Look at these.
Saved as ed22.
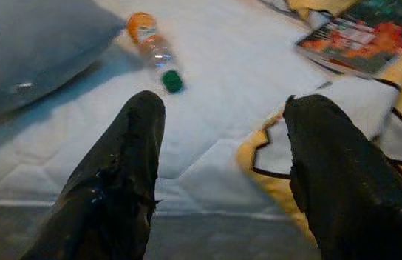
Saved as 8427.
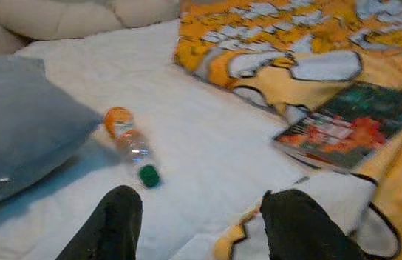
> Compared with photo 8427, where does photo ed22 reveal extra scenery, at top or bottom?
Bottom
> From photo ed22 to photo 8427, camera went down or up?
Up
